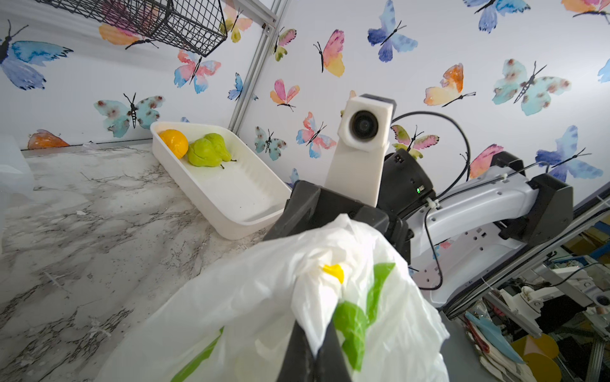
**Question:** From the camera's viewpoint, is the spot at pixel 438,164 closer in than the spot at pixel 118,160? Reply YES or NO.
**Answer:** NO.

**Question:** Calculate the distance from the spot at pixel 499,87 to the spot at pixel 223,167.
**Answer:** Around 790 millimetres.

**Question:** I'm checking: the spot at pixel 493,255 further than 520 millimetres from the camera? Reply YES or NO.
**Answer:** NO.

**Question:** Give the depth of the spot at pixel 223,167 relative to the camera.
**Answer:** Around 643 millimetres.

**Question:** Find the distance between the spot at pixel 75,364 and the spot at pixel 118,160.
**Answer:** Around 365 millimetres.

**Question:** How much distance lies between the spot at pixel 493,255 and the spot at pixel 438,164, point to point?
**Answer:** Around 373 millimetres.

